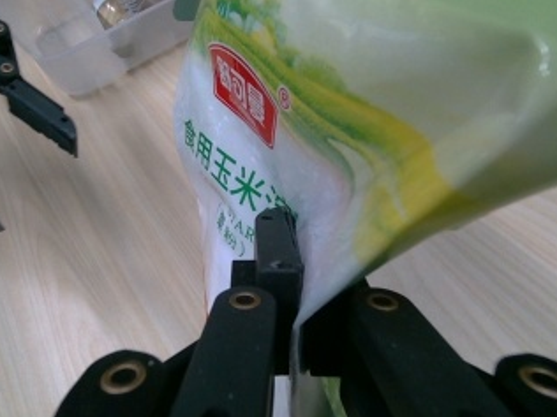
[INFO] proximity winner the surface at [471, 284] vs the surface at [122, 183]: The surface at [471, 284].
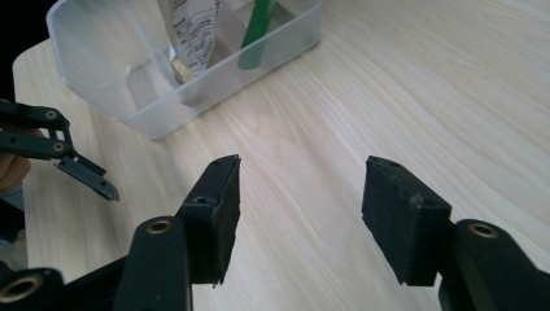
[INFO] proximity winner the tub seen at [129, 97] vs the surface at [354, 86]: The surface at [354, 86].
